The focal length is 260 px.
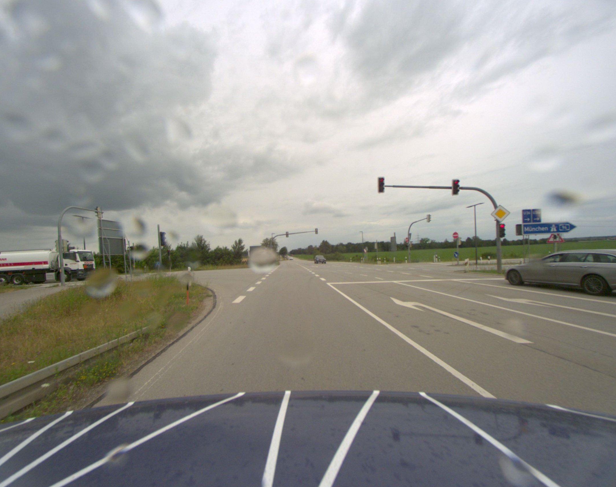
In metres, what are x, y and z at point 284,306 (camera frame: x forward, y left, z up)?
(8.33, 0.79, -2.07)

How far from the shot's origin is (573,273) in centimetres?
967

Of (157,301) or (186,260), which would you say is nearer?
(157,301)

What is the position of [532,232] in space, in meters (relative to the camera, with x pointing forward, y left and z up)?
(18.43, -14.53, 0.65)

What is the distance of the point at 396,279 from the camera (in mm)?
16835

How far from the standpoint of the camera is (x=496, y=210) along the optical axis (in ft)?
60.7

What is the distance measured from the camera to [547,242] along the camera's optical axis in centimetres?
2164

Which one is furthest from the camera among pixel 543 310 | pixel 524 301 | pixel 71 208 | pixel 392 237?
pixel 392 237

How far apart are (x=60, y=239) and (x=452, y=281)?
2574 centimetres

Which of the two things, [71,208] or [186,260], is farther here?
[186,260]

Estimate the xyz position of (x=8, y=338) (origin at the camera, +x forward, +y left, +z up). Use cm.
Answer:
(500, 645, -203)

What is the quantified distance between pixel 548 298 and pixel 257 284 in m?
12.5

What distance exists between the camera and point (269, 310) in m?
7.89

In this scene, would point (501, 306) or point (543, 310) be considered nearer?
point (543, 310)

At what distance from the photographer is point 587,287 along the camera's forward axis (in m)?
9.31

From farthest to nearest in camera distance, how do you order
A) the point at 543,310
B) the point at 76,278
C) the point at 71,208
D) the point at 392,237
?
1. the point at 392,237
2. the point at 76,278
3. the point at 71,208
4. the point at 543,310

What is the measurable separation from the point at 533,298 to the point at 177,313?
37.9 ft

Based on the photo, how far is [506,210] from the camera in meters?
20.0

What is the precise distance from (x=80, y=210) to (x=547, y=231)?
3373 centimetres

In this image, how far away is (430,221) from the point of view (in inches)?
1463

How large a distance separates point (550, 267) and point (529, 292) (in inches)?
45.0

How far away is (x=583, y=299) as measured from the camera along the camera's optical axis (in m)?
9.18

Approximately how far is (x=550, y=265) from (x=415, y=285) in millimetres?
4927
